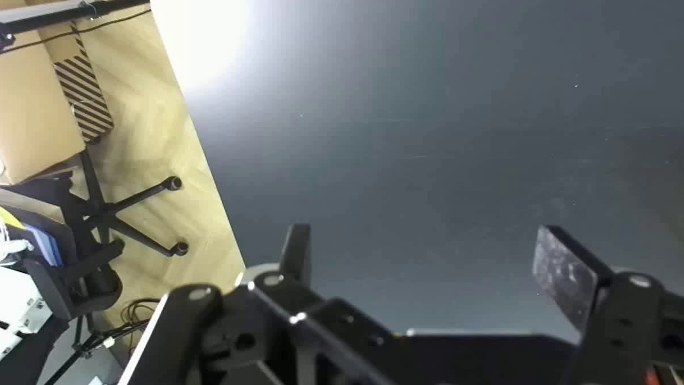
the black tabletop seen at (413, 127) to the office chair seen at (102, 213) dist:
1.66 meters
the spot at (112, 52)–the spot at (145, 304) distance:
1.42 meters
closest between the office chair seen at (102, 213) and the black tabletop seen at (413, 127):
The black tabletop
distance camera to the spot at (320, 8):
0.56 meters
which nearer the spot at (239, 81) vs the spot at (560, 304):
The spot at (560, 304)
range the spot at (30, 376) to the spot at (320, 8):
1.71 meters
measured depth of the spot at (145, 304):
2.39 meters
